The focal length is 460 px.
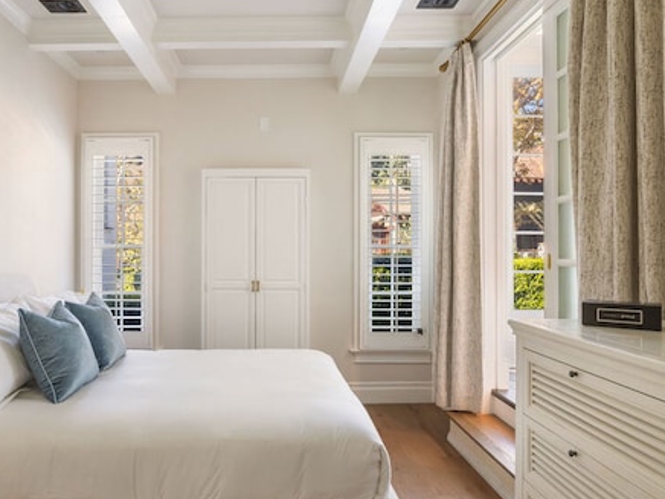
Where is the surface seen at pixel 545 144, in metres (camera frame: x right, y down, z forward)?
(1.11, -0.56, 2.64)

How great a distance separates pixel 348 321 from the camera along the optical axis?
4.04 metres

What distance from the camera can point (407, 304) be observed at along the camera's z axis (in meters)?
4.02

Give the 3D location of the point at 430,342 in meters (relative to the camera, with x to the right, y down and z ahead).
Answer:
(0.81, 0.78, 4.04)

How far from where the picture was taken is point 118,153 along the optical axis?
379 centimetres

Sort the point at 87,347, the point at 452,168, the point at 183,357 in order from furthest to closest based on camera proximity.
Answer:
the point at 452,168 → the point at 183,357 → the point at 87,347

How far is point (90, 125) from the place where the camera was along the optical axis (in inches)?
149

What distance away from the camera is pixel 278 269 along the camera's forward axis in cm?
379

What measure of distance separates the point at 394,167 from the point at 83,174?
2.65m

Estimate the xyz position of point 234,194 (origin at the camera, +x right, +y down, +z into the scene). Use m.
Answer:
(-0.82, -0.45, 3.74)

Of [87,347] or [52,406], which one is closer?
[52,406]

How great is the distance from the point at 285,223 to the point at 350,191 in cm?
64

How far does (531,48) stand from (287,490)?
3251mm

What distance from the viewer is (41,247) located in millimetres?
3150

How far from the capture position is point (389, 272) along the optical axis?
4.02 metres

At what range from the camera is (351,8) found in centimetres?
304

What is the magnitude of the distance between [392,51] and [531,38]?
0.97 m

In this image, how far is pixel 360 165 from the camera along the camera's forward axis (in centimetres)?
401

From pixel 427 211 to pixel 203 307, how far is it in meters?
2.04

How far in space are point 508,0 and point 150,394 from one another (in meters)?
2.94

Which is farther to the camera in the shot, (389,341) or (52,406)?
(389,341)

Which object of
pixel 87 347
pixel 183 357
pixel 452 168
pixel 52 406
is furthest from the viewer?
pixel 452 168
